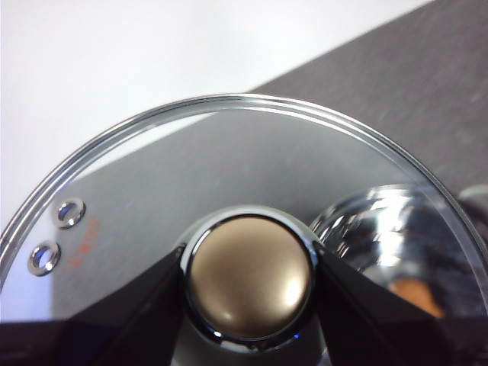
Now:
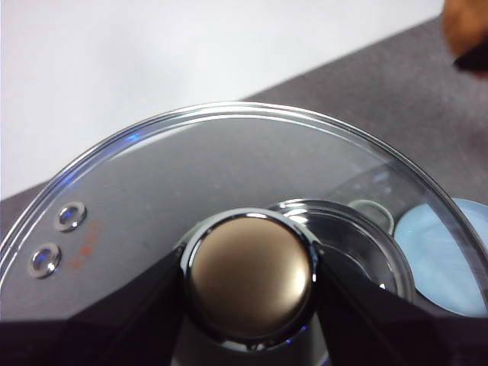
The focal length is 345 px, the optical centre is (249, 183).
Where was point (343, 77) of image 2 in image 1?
[449, 18]
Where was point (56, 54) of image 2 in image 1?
[120, 19]
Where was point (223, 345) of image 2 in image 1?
moved
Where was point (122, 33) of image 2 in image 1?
out of view
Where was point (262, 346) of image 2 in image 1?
moved
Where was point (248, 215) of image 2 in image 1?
moved
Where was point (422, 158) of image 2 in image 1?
out of view
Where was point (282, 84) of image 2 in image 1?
[369, 32]
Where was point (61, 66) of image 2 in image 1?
[125, 32]
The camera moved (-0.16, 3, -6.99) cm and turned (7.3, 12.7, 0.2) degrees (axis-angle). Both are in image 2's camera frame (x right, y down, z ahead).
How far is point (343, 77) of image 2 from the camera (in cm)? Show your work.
Match in image 1: (449, 18)
Lens distortion: small
Corrected for the turn = (449, 18) rotated by (-7.3, -12.7, -0.2) degrees = (350, 81)
Disparity in x = 350 - 343 = 7 px, too small to triangulate
Depth by eye ≈ 90.1 cm
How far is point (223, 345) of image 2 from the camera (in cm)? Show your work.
Match in image 1: it moved, so can't triangulate
Depth by eye ≈ 10.0 cm
